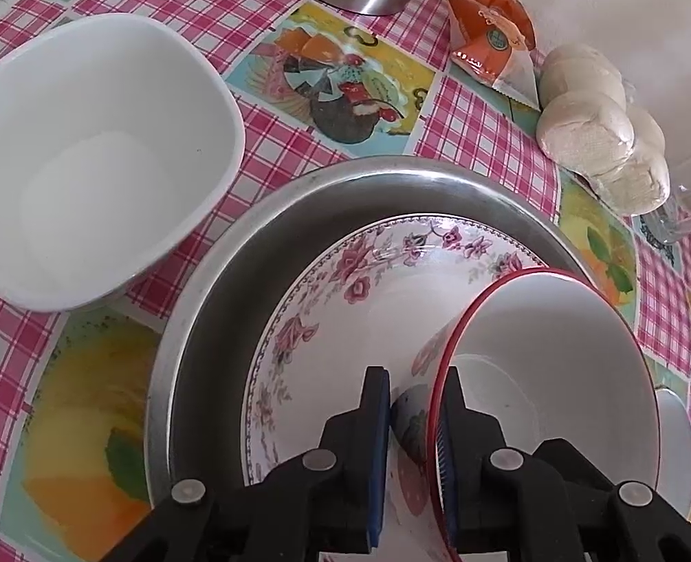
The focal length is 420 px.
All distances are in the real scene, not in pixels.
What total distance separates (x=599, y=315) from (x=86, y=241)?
0.708ft

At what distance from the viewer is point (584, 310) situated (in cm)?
14.1

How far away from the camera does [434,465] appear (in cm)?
9.1

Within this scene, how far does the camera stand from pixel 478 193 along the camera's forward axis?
18.6 cm

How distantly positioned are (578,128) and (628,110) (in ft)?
0.329

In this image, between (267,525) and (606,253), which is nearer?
(267,525)

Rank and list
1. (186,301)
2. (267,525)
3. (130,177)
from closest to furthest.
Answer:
(267,525), (186,301), (130,177)

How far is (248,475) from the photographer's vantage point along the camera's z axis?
10.9cm

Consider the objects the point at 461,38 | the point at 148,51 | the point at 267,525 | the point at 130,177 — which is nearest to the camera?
the point at 267,525

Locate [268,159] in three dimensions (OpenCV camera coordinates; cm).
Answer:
(-4.2, -6.3, 21.3)

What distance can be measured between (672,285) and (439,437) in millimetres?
423

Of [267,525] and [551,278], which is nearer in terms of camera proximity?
[267,525]

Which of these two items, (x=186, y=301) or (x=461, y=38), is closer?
(x=186, y=301)

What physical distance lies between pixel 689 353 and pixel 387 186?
402mm

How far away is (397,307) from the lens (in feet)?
0.584

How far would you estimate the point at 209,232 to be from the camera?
189 millimetres

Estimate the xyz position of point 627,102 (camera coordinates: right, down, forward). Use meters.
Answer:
(0.267, -0.176, 0.315)

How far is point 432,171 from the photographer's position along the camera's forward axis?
17.6cm

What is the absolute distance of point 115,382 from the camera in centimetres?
15.3

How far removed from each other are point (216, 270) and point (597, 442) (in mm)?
163

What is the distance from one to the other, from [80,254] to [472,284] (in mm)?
181

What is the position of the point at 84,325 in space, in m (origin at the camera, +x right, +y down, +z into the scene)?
(-0.111, 0.019, 0.154)

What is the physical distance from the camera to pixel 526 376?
0.555 ft
